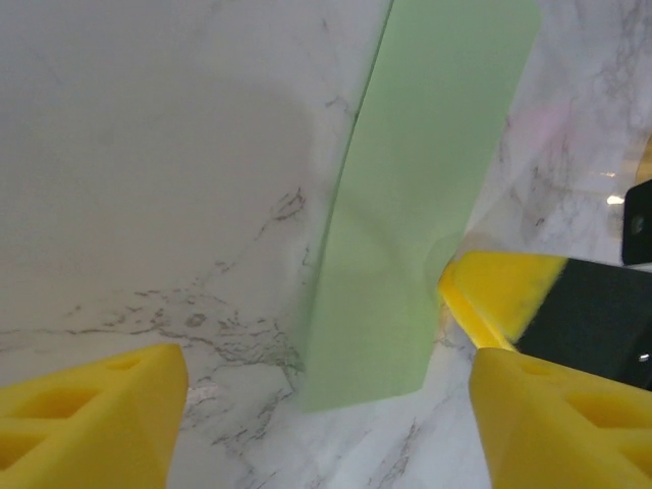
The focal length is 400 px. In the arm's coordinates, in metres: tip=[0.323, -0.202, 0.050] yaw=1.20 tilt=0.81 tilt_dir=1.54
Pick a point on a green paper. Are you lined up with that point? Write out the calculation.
Green paper: at (451, 58)
Spot straight below the gripper: (239, 314)
Gap right in the image ≈ 0.108 m
Gap up in the image ≈ 0.085 m
Image right, in the arm's axes = (cos(yaw), sin(yaw)) = (cos(1.20), sin(1.20)) = (0.362, 0.932)
Image up, in the arm's axes = (-sin(yaw), cos(yaw)) = (-0.932, 0.362)
Move = gap right × image right + gap up × image up = 0.108 × (0.362, 0.932) + 0.085 × (-0.932, 0.362) = (-0.040, 0.131) m
New position = tip + move = (0.323, -0.202) + (-0.040, 0.131) = (0.283, -0.071) m
Length of the move = √((-0.040)² + 0.131²) = 0.137 m
Lined up (within 0.02 m)? 0.137 ≥ 0.02, so no
